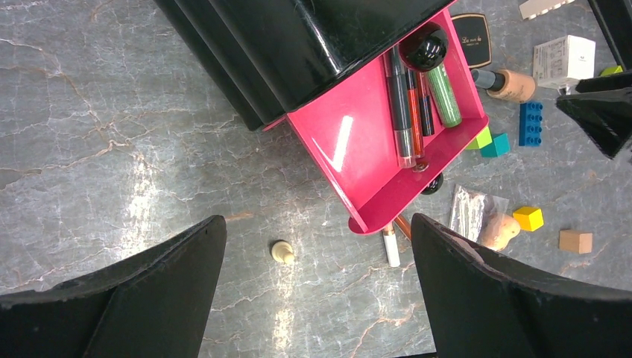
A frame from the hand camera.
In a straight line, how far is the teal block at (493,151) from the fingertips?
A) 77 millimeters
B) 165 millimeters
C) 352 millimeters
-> C) 352 millimeters
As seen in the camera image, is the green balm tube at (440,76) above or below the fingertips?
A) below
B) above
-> B) above
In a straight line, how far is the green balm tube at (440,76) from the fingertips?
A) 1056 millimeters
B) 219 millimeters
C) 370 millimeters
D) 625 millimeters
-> B) 219 millimeters
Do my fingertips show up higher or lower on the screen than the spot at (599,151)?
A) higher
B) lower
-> B) lower
